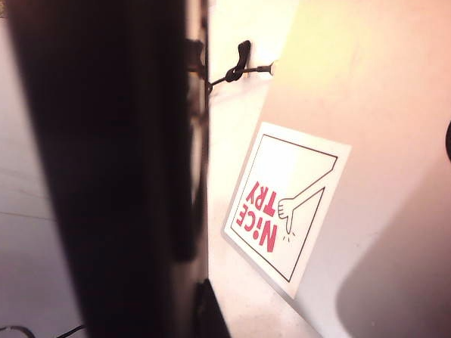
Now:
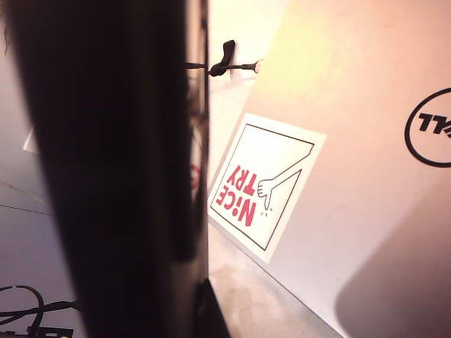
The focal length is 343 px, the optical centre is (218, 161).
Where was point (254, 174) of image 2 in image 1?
[274, 191]
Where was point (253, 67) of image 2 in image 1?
[268, 69]
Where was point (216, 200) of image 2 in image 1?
[236, 220]
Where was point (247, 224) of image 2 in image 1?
[269, 249]
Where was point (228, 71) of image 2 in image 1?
[244, 75]
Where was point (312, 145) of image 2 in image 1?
[336, 158]
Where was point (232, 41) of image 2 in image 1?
[248, 42]
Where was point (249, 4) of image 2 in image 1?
out of view
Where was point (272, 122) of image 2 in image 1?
[289, 131]
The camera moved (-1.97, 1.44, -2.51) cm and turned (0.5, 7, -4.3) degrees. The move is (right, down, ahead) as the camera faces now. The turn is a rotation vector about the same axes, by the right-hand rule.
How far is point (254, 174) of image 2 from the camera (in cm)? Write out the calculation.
In image 1: (274, 191)
Lens distortion: small
With the camera's turn undone = (274, 191) rotated by (-0.5, -7, 4.3) degrees = (229, 196)
Shift in x = 229 − 254 = -25 px
Pixels from centre = 229 − 218 = 11 px
Depth = (focal length × move right − pixels from centre × move ahead) / shift = (343 × (-1.97) − 11 × (-2.51)) / (-25) = (-675.71 − (-27.61)) / (-25) = -648.1 / (-25) = 25.9 cm
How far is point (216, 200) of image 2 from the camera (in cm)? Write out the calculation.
In image 1: (236, 220)
Lens distortion: small
With the camera's turn undone = (236, 220) rotated by (-0.5, -7, 4.3) degrees = (189, 223)
Shift in x = 189 − 216 = -27 px
Pixels from centre = 189 − 218 = -29 px
Depth = (focal length × move right − pixels from centre × move ahead) / shift = (343 × (-1.97) − (-29) × (-2.51)) / (-27) = (-675.71 − 72.79) / (-27) = -748.5 / (-27) = 27.7 cm
